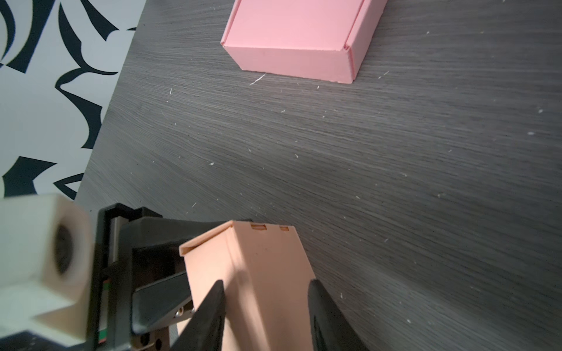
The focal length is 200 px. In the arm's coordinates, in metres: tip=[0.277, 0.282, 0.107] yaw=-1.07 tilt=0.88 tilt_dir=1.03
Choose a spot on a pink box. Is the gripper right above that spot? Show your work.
Pink box: pixel (299, 38)
Going straight down, the gripper lands at: (266, 289)
Gap right in the image: about 0.008 m
Gap up in the image: about 0.181 m
Image right, in the arm's axes = (cos(yaw), sin(yaw)) = (cos(-1.07), sin(-1.07)) = (0.480, -0.877)
Image up, in the arm's axes = (-sin(yaw), cos(yaw)) = (0.877, 0.480)
Move = gap right * image right + gap up * image up = 0.008 * (0.480, -0.877) + 0.181 * (0.877, 0.480) = (0.163, 0.080) m
Goal = tip + move = (0.277, 0.282) + (0.163, 0.080) = (0.440, 0.362) m
Length of the move = sqrt(0.163^2 + 0.080^2) = 0.182 m
Lined up (within 0.02 m)? 0.182 >= 0.02, so no
